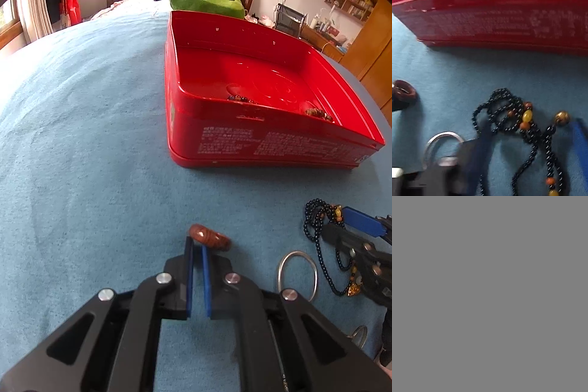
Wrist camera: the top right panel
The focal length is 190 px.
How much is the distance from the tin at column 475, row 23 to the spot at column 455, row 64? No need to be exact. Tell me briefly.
It comes to 5 centimeters.
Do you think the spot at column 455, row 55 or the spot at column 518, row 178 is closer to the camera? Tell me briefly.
Closer: the spot at column 518, row 178
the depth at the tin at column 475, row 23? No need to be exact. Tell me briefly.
I'd estimate 14 centimeters.
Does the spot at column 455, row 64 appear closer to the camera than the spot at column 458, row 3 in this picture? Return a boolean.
false
